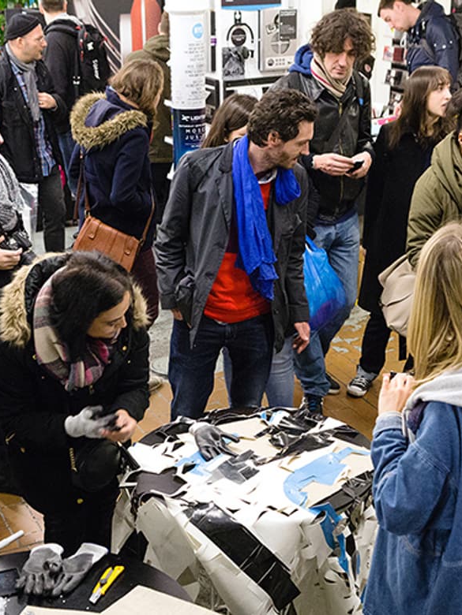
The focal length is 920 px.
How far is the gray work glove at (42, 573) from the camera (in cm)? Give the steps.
Opposite edges: (54, 543), (29, 595)
Physical size ≈ 14.3 cm
Apparent size = sqrt((54 - 29)^2 + (595 - 543)^2) = 58 px
Depth = focal length * physical size / apparent size = 920 * 14.3 / 58 = 226.8 cm
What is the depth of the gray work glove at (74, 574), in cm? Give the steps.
Opposite edges: (87, 552), (55, 595)
Physical size ≈ 13.4 cm
Apparent size = sqrt((87 - 55)^2 + (595 - 552)^2) = 54 px
Depth = focal length * physical size / apparent size = 920 * 13.4 / 54 = 228.3 cm
